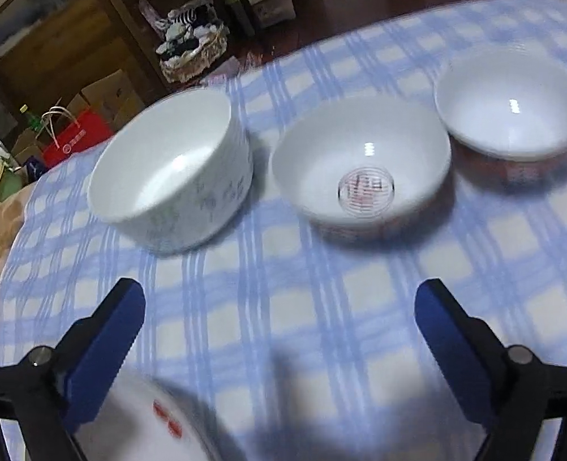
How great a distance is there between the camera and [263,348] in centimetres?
21.1

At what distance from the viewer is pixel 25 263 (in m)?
0.37

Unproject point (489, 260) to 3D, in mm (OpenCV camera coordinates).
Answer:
(124, 22, 186)

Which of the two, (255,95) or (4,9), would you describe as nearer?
(255,95)

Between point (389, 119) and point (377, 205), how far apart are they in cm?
6.3

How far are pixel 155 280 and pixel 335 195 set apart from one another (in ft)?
0.53

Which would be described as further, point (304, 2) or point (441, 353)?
point (304, 2)

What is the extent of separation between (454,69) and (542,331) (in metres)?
0.19

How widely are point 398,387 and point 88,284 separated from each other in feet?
0.93

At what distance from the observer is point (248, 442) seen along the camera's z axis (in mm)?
184

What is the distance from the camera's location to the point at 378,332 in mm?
192

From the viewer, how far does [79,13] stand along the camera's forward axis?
100.2 cm

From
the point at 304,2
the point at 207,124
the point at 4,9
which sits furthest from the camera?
the point at 304,2

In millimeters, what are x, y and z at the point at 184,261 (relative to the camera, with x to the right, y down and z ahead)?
(-79, 26, 273)

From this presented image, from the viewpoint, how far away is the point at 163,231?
0.25m

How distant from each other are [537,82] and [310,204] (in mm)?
197

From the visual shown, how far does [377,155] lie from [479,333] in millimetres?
193

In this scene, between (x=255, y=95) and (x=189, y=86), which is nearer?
(x=255, y=95)

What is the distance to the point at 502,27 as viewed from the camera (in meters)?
0.28

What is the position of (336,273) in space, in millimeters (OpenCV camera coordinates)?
(34, 28, 221)

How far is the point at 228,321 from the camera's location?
23.0 centimetres

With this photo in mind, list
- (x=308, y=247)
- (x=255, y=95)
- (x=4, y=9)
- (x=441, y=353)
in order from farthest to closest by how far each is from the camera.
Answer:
(x=4, y=9), (x=255, y=95), (x=308, y=247), (x=441, y=353)

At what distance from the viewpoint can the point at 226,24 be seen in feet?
4.33
